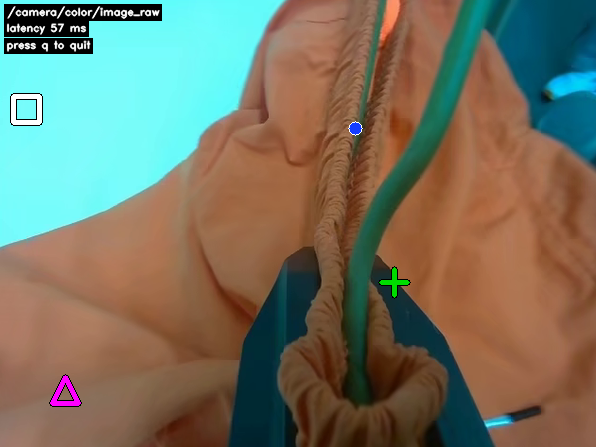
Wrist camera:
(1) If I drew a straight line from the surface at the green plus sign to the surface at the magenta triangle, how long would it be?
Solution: 11.7 centimeters
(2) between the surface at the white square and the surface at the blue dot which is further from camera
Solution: the surface at the white square
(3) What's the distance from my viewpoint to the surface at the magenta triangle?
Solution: 12.1 centimeters
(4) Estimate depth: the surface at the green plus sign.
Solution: 6.9 centimeters
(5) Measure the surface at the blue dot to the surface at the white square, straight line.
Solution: 21.9 centimeters
